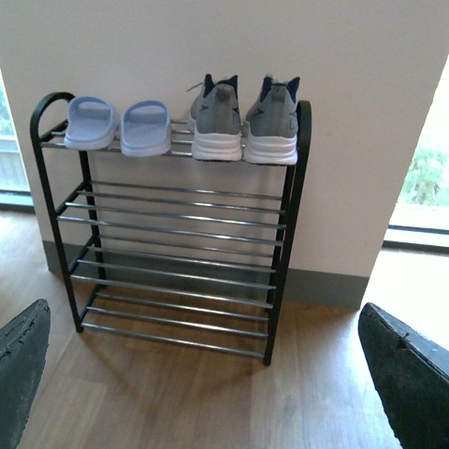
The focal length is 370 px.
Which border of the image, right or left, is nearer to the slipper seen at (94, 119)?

Left.

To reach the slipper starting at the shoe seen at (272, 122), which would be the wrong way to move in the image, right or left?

Right.

